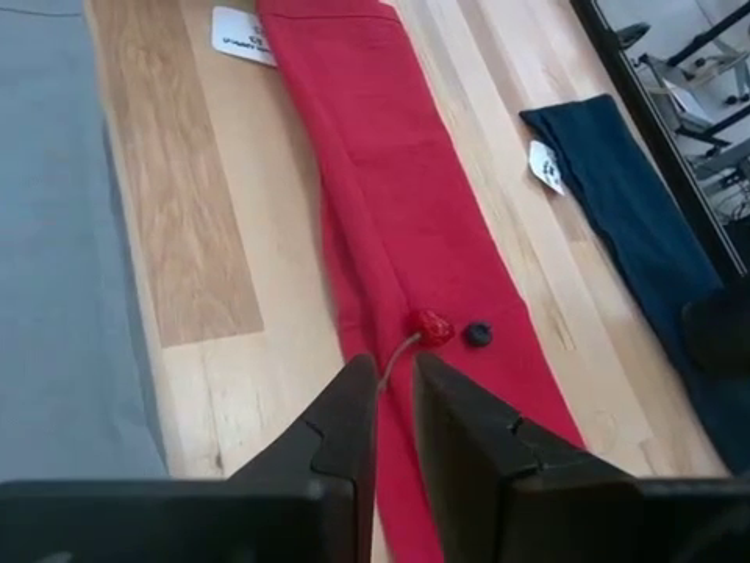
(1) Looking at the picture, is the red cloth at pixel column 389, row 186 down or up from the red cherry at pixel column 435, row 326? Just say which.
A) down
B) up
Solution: B)
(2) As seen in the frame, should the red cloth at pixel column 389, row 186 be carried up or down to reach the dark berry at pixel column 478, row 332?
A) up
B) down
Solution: B)
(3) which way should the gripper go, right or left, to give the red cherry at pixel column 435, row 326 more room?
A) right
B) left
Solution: B)
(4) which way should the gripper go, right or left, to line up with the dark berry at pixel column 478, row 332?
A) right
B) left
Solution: A)
